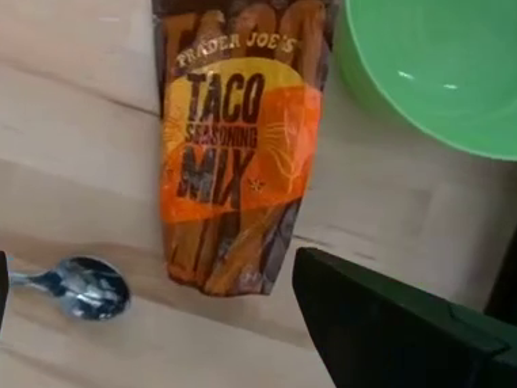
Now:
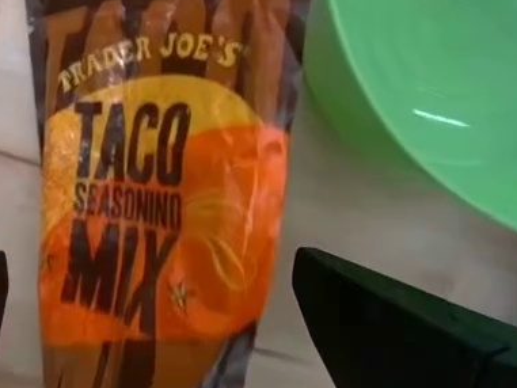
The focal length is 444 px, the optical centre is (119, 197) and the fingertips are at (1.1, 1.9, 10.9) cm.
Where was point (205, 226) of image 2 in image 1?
[272, 144]
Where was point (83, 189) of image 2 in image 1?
[192, 127]
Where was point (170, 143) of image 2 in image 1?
[251, 97]
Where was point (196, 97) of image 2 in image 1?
[268, 70]
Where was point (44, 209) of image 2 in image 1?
[164, 141]
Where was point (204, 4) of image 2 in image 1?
[274, 16]
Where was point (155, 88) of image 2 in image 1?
[242, 65]
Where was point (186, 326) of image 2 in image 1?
[259, 202]
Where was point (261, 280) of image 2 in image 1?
[303, 175]
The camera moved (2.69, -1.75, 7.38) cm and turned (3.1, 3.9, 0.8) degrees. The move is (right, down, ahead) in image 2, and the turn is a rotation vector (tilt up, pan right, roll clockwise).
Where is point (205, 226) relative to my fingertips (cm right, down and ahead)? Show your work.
Match in image 1: (272, 144)
Lens distortion: small
Corrected for the turn = (272, 144) rotated by (-3.1, -3.9, -0.8) degrees = (238, 167)
Disparity in y = 167 − 226 = -59 px
Pixels from centre = 167 − 197 = -30 px
Depth = (focal length × move down − pixels from centre × move ahead) ÷ disparity = (444 × (-1.75) − (-30) × 7.38) ÷ (-59) = (-777 − (-221.4)) ÷ (-59) = -555.6 ÷ (-59) = 9.4 cm
Right of the camera = (x − centre x) × depth ÷ focal length = (205 − 119) × 9.4 ÷ 444 = 1.8 cm
Down from the camera = (y − centre y) × depth ÷ focal length = (226 − 197) × 9.4 ÷ 444 = 0.6 cm
Offset = (right, down, depth) − fingertips = (1.8, 0.6, 9.4) − (1.1, 1.9, 10.9) = (0.7, -1.3, -1.5) cm
Between the fingers? maybe
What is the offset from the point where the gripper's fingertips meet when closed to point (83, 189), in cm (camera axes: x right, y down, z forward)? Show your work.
Match in image 1: (192, 127)
Lens distortion: small
Corrected for the turn = (192, 127) rotated by (-3.1, -3.9, -0.8) degrees = (160, 151)
Disparity in x = 160 − 83 = 77 px
Pixels from centre = 160 − 119 = 41 px
Depth = (focal length × move right − pixels from centre × move ahead) ÷ disparity = (444 × 2.69 − 41 × 7.38) ÷ 77 = (1194.36 − 302.58) ÷ 77 = 891.78 ÷ 77 = 11.6 cm
Right of the camera = (x − centre x) × depth ÷ focal length = (83 − 119) × 11.6 ÷ 444 = -0.9 cm
Down from the camera = (y − centre y) × depth ÷ focal length = (189 − 197) × 11.6 ÷ 444 = -0.2 cm
Offset = (right, down, depth) − fingertips = (-0.9, -0.2, 11.6) − (1.1, 1.9, 10.9) = (-2.0, -2.1, 0.7) cm
Between the fingers? maybe
